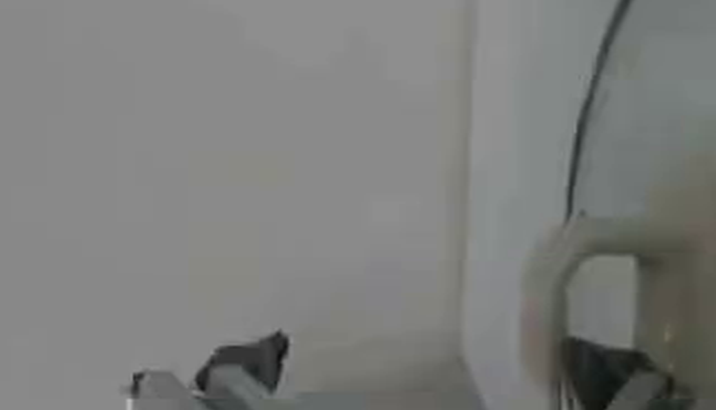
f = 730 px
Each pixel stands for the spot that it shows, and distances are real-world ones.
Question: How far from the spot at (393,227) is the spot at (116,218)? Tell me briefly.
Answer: About 214 millimeters.

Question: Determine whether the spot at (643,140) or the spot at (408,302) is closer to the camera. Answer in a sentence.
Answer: The nearer one is the spot at (643,140).

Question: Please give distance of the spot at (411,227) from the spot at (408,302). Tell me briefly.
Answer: Roughly 67 millimeters.

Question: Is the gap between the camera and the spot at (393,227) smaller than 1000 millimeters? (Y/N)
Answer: Y

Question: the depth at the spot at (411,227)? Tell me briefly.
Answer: Around 591 millimeters.

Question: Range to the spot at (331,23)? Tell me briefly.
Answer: About 532 millimeters.

